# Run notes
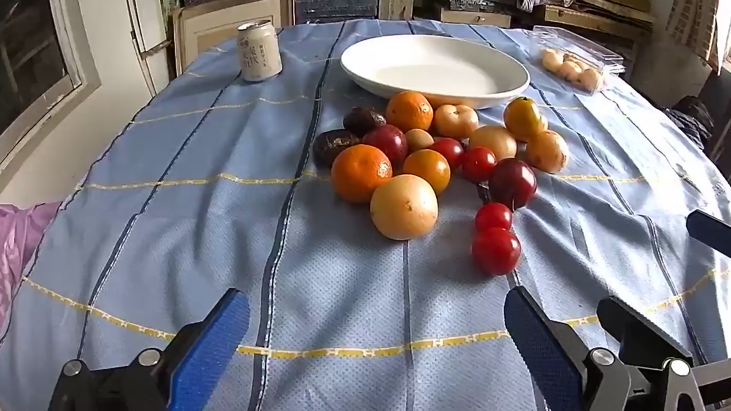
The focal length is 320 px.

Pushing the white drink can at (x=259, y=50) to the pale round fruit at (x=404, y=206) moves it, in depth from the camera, closer
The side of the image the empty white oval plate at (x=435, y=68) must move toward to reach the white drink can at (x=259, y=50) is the left.
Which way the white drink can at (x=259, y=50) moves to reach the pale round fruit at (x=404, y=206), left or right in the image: right.
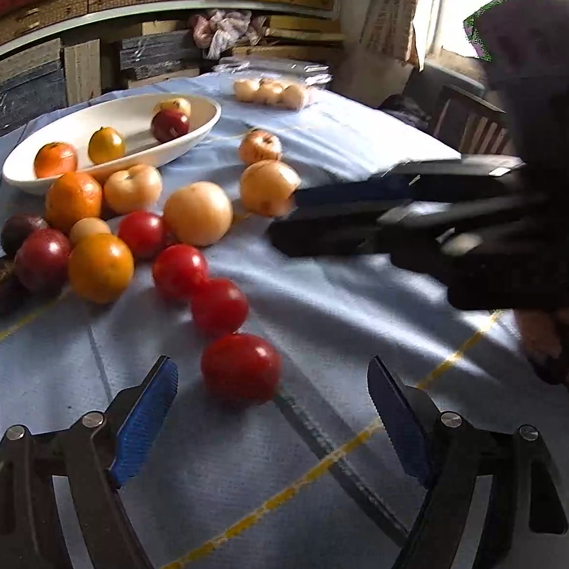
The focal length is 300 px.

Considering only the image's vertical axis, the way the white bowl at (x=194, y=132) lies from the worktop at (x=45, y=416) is up.
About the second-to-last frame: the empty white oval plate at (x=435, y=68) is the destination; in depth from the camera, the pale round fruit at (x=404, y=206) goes farther
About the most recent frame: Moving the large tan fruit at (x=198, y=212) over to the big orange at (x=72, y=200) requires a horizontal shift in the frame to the left.
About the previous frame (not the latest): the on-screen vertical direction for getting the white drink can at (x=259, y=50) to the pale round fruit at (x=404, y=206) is down
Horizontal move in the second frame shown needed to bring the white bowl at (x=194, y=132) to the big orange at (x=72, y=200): left.
